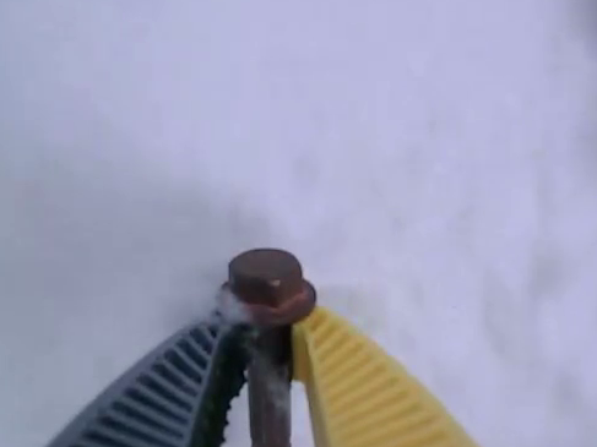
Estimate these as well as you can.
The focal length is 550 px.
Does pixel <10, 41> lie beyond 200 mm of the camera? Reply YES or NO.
NO
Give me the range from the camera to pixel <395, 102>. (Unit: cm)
approx. 13.9 cm
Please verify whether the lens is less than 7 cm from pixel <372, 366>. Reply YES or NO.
NO
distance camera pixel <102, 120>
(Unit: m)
approx. 0.139 m
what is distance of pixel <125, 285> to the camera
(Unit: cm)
approx. 14.9 cm
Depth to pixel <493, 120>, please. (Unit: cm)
approx. 14.0 cm
